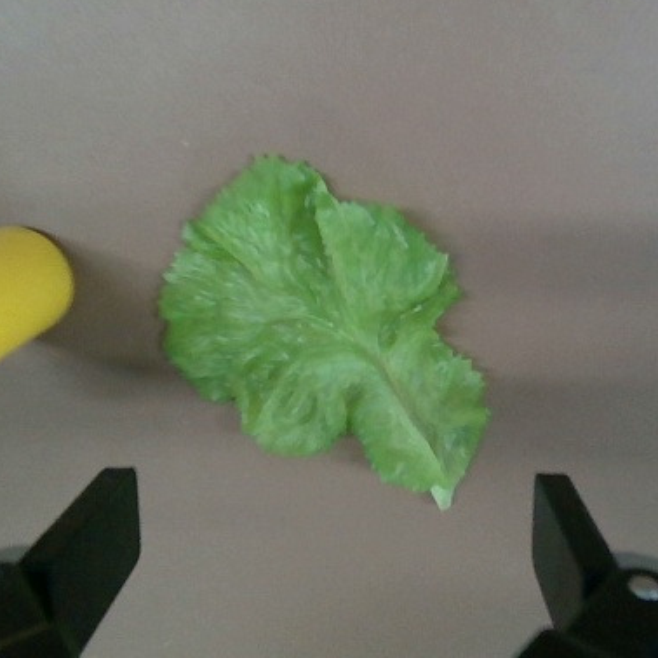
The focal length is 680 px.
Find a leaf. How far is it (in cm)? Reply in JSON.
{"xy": [305, 300], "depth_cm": 27.8}
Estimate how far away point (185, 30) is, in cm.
26.7
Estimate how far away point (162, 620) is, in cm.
32.1
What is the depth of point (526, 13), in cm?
26.8
